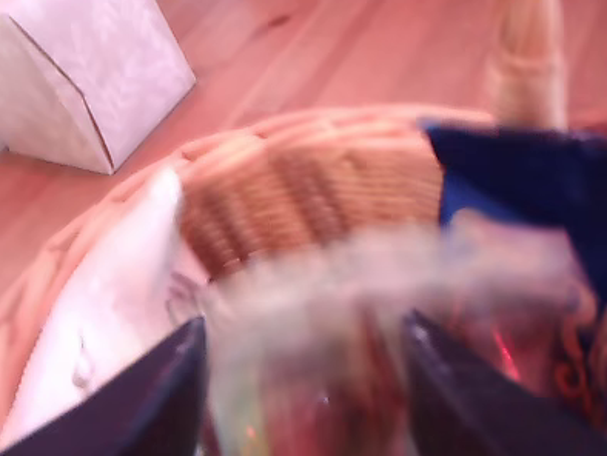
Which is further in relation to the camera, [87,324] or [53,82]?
[53,82]

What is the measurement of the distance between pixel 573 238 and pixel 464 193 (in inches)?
1.04

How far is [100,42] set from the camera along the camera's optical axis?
40.2 cm

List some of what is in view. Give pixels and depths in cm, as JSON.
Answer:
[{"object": "basket", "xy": [298, 184], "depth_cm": 21.9}]

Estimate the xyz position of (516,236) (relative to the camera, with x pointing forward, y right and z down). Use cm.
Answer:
(17.1, 5.1, 0.2)

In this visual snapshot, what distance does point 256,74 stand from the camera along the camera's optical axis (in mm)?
468

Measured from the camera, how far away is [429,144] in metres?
0.165

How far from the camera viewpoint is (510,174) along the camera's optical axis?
16.1cm

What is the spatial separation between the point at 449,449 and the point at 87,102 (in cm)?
35.0

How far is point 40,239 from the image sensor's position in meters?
0.420

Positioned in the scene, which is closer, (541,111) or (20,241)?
(541,111)

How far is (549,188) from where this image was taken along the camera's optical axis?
6.25 inches

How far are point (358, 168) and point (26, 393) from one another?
4.36 inches

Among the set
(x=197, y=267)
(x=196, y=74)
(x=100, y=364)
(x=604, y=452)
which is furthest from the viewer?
(x=196, y=74)

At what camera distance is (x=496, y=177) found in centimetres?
16.3

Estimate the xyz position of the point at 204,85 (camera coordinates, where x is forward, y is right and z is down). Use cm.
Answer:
(48.0, -6.9, -10.0)

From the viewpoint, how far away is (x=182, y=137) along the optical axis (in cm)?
44.3
